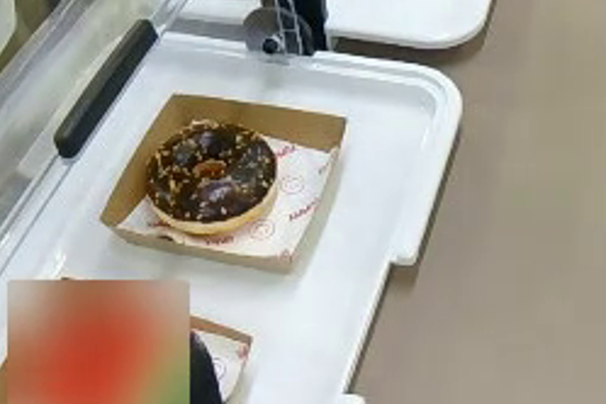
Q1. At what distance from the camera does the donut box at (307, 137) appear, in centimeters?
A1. 64.6

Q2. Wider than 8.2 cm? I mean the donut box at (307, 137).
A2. Yes

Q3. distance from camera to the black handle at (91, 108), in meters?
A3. 0.443

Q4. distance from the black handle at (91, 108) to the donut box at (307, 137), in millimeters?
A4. 228

